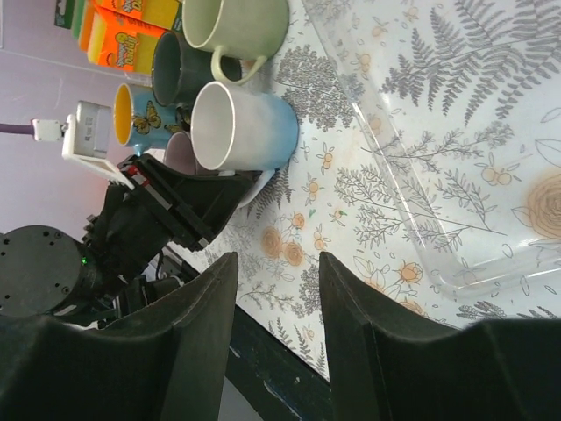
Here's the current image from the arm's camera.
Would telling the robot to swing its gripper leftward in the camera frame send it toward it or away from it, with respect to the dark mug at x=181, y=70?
toward it
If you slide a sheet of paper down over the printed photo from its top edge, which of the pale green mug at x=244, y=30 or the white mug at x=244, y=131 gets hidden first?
the pale green mug
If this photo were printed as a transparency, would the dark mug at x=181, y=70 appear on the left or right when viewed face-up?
left
